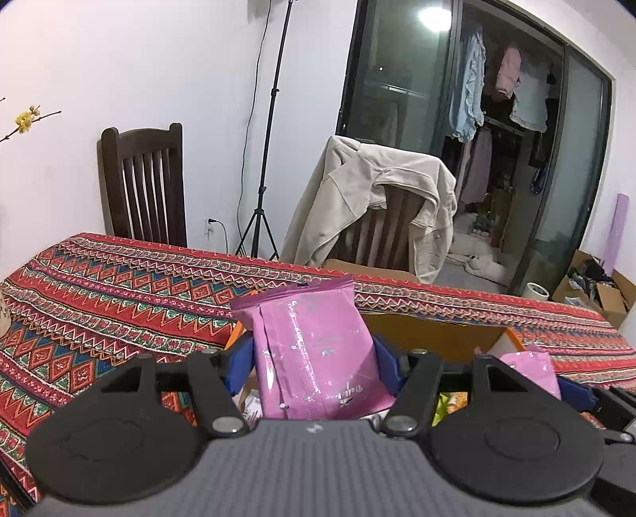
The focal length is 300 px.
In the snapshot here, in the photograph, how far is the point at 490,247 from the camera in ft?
10.103

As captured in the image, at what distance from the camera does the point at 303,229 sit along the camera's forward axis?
1042 mm

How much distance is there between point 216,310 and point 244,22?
146.4cm

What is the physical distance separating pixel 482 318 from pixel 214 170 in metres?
1.227

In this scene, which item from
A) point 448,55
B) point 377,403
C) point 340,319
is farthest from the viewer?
point 448,55

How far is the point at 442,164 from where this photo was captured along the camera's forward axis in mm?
956

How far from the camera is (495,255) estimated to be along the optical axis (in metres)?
2.903

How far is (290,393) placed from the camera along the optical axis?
0.119 meters

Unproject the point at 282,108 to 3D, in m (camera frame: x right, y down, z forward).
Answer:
(-0.185, -0.851, 1.463)

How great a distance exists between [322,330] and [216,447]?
96 mm

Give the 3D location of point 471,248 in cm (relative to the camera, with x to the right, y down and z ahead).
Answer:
(167.2, -17.1, 288.6)

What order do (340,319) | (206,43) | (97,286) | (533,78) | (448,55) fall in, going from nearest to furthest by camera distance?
1. (340,319)
2. (97,286)
3. (206,43)
4. (448,55)
5. (533,78)

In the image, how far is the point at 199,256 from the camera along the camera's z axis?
0.509 meters

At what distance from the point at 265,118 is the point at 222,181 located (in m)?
0.430

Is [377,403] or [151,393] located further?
[377,403]

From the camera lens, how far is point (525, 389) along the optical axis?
66 mm

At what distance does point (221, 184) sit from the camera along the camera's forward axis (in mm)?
1371

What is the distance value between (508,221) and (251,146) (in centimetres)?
329.0

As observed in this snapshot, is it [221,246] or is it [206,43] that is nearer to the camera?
[206,43]

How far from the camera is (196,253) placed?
0.519m

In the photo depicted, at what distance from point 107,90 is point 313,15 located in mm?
1338

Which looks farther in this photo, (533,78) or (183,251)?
(533,78)

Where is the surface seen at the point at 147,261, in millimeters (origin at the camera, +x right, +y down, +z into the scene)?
(-296, -5, 464)
